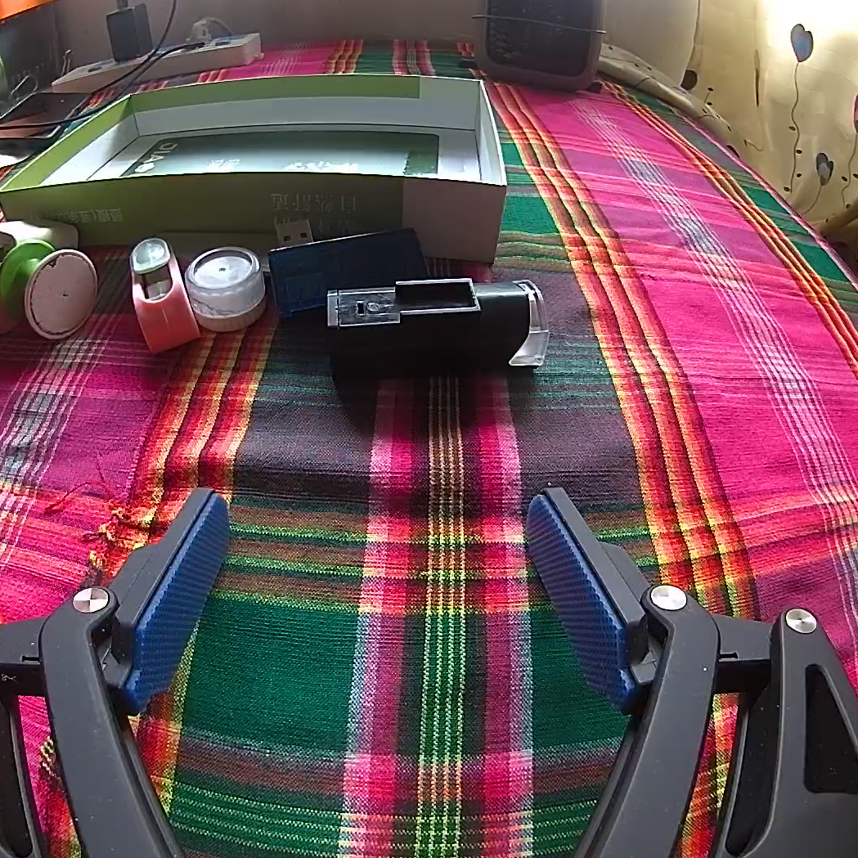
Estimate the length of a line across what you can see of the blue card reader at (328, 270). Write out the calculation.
Actual size ≈ 5.3 cm
Edge pixels: (271, 287), (420, 243)
Size in pixels = sqrt((420 - 271)^2 + (287 - 243)^2) = 155 px
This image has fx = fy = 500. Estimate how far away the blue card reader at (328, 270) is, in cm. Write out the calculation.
Distance = focal length * actual size / size in pixels = 500 * 5.3 / 155 = 17.1 cm
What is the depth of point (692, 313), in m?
0.175
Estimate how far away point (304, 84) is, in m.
0.278
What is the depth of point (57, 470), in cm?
12.9
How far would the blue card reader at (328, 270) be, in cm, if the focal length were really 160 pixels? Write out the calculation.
Distance = focal length * actual size / size in pixels = 160 * 5.3 / 155 = 5.5 cm
